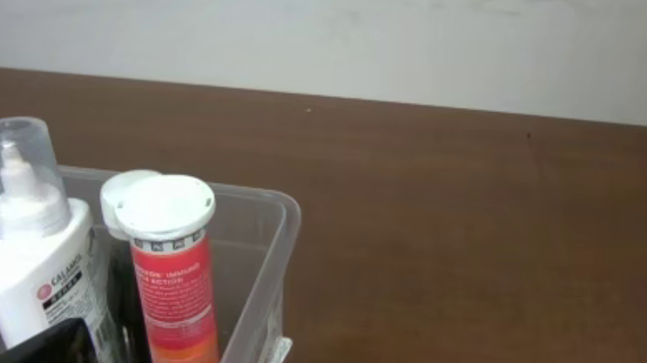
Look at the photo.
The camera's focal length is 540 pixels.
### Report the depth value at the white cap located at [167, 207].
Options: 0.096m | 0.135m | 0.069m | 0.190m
0.190m

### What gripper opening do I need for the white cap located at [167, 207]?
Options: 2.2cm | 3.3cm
3.3cm

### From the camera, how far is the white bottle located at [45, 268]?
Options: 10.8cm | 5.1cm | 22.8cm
22.8cm

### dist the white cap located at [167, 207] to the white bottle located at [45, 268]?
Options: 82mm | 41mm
82mm

